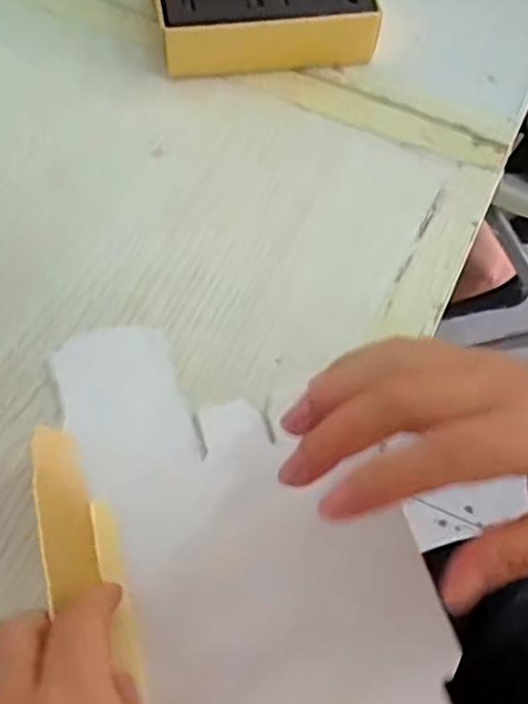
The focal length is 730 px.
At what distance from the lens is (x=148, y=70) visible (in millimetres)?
413

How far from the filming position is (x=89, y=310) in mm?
336

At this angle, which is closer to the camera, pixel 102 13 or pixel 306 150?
pixel 306 150

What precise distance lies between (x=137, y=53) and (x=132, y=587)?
0.966 feet

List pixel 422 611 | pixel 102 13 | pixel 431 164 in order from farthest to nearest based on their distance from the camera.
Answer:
pixel 102 13 → pixel 431 164 → pixel 422 611

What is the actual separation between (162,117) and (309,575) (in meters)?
0.251

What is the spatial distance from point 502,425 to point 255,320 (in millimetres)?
146

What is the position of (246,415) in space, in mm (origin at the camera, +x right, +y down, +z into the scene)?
(-8, 28, 310)

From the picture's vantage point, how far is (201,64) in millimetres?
402

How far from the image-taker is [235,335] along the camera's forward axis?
1.102 feet

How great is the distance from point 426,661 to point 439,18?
0.361 meters

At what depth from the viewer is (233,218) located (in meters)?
0.371

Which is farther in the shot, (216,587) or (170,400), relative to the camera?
(170,400)

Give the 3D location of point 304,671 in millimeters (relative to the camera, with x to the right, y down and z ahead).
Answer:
(14, 116, 258)

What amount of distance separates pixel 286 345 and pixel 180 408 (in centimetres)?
5.7

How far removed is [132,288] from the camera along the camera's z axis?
345 millimetres

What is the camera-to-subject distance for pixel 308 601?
267mm

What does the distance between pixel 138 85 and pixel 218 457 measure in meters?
0.221

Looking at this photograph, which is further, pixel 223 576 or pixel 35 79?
pixel 35 79

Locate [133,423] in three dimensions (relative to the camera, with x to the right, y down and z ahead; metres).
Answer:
(-0.056, 0.031, 0.309)

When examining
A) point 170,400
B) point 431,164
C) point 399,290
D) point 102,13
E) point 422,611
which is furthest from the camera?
point 102,13

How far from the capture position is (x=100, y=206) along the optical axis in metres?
0.370

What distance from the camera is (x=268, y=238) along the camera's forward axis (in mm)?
365
